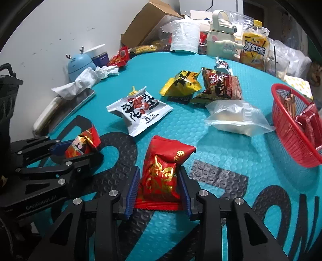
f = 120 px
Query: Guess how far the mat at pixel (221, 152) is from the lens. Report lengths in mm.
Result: 134
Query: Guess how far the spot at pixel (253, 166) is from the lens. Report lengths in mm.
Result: 115
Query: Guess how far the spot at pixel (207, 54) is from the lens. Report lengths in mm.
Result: 320
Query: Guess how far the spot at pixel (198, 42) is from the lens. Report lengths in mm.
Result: 293
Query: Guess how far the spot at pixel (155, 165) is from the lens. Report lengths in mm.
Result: 103
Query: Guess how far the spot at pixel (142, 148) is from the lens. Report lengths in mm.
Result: 151
